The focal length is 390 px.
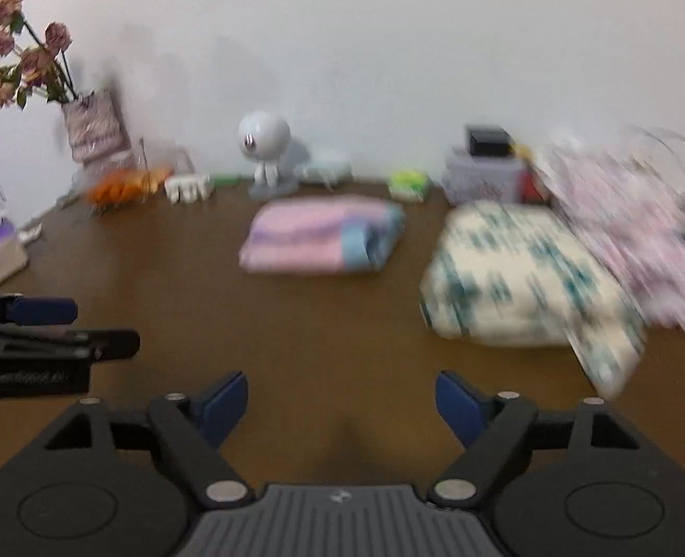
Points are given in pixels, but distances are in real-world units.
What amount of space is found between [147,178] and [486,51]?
64.5 cm

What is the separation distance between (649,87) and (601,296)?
36.7cm

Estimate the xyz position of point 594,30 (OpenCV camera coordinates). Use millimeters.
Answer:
(326, -325, 352)

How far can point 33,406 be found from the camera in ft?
0.891

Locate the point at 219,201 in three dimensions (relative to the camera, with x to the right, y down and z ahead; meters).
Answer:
(-0.202, -0.126, 0.611)

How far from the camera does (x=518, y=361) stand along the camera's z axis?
0.275 m

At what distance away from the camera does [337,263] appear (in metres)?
0.389

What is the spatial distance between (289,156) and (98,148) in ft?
1.555

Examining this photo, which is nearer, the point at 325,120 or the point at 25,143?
the point at 325,120

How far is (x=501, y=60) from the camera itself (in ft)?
1.438

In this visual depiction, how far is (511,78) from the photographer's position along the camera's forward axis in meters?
0.446

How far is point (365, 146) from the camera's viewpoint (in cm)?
59.9

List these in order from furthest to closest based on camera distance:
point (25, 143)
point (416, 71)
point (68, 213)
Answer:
point (25, 143)
point (68, 213)
point (416, 71)

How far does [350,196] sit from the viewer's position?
22.03 inches

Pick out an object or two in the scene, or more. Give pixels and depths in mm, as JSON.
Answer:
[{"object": "folded pink garment", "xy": [319, 236], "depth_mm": 400}, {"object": "brown table", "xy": [322, 325], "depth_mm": 336}]

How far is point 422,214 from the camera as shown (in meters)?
0.489

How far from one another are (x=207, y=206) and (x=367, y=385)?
444 millimetres

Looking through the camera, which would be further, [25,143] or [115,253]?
[25,143]
